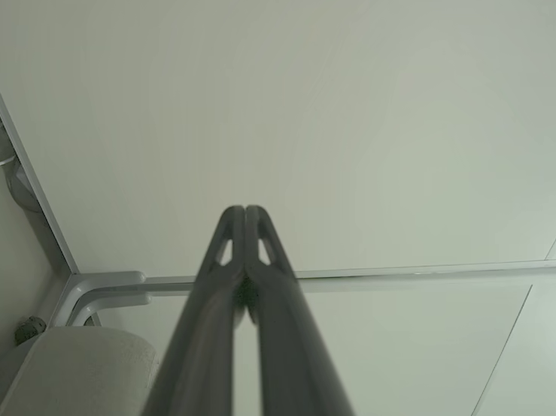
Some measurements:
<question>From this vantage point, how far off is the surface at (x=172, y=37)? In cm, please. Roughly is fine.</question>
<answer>59 centimeters</answer>
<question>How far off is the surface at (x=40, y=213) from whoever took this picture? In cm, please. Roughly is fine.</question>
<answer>87 centimeters</answer>
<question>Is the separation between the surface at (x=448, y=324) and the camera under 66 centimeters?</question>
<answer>no</answer>
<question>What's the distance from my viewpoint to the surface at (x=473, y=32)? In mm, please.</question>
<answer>616 millimeters</answer>
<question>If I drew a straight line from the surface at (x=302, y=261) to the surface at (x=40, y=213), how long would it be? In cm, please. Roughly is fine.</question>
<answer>66 centimeters</answer>
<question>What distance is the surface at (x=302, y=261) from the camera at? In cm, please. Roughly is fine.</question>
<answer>91 centimeters</answer>
